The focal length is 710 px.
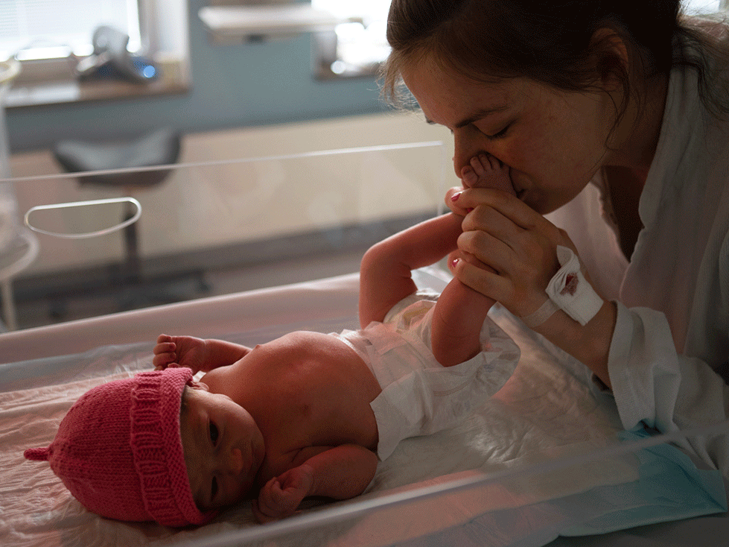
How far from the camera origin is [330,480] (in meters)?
0.81

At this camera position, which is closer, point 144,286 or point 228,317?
point 228,317

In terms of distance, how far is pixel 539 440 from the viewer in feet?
2.98

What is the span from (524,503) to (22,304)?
1196 mm

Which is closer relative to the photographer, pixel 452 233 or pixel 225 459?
pixel 225 459

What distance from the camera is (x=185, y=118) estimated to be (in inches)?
115

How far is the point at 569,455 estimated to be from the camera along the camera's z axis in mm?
695

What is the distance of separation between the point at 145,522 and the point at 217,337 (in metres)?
0.41

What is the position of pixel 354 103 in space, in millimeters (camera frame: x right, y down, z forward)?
(-47, -763, 3203)

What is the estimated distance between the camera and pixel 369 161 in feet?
4.73

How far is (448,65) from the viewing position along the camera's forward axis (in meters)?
0.79

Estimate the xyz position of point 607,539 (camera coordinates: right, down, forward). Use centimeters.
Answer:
(26, 29, 77)

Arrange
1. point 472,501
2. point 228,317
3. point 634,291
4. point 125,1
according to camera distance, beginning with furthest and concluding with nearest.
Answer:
point 125,1 > point 228,317 > point 634,291 > point 472,501

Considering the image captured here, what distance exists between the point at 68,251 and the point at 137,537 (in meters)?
0.78

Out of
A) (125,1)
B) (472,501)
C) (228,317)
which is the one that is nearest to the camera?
(472,501)

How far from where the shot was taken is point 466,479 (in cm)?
64

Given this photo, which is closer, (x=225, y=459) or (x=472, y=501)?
(x=472, y=501)

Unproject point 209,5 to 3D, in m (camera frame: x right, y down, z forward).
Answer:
(-0.60, -1.04, 2.77)

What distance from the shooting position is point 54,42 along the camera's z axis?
287 centimetres

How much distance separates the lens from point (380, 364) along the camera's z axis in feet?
3.22

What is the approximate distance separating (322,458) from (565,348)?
1.04 feet

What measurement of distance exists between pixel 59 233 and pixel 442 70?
2.77 ft

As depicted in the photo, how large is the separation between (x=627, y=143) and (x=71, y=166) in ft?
6.59
